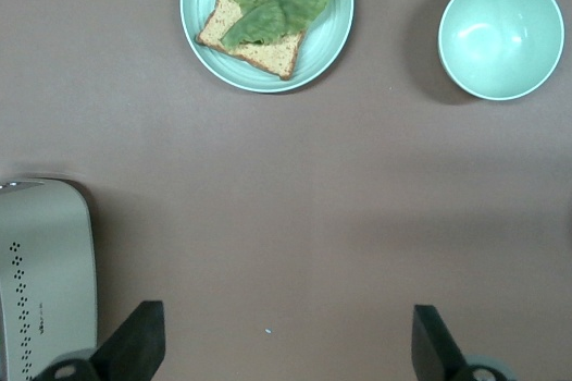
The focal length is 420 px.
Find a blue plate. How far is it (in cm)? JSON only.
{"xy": [325, 38], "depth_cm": 49.4}
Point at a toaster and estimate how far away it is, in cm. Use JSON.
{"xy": [30, 283], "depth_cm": 40.2}
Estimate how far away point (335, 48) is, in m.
0.487
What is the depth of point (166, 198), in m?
0.527
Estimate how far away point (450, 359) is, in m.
0.116
